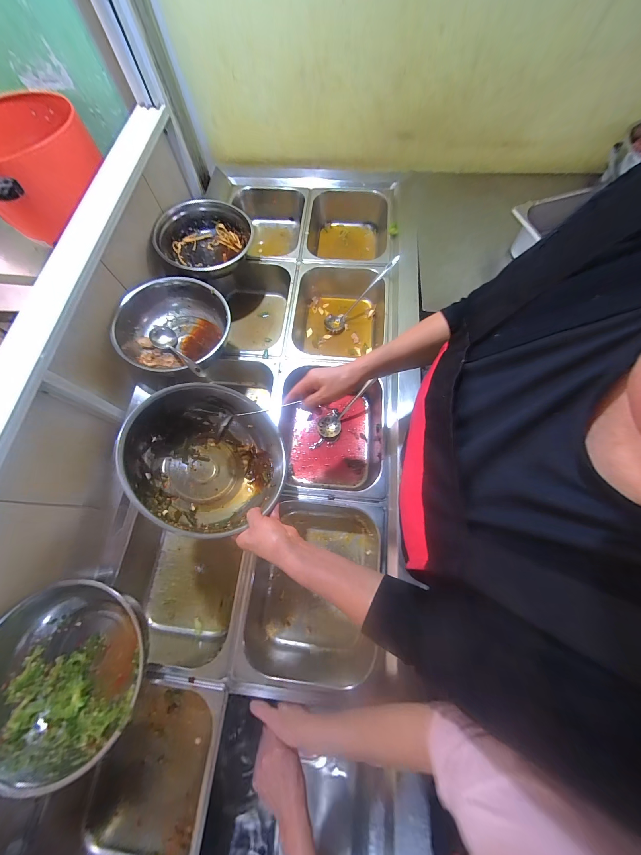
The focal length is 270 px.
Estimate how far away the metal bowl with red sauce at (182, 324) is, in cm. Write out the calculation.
Edge pixels: (110, 326), (230, 326)
True span ≈ 28.7 cm
Span in the image = 230 - 110 = 120 px
Distance from the camera = focal length * true span / span in the image = 270 * 28.7 / 120 = 64.6 cm
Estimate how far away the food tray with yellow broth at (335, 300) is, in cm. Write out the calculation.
Edge pixels: (294, 312), (384, 312)
True span ≈ 26.2 cm
Span in the image = 384 - 294 = 90 px
Distance from the camera = focal length * true span / span in the image = 270 * 26.2 / 90 = 78.6 cm
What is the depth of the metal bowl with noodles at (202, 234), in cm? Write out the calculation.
Edge pixels: (152, 238), (252, 238)
True span ≈ 28.1 cm
Span in the image = 252 - 152 = 100 px
Distance from the camera = focal length * true span / span in the image = 270 * 28.1 / 100 = 75.9 cm
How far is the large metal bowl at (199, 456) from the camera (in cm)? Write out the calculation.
Edge pixels: (115, 461), (287, 461)
True span ≈ 31.0 cm
Span in the image = 287 - 115 = 172 px
Distance from the camera = focal length * true span / span in the image = 270 * 31.0 / 172 = 48.7 cm
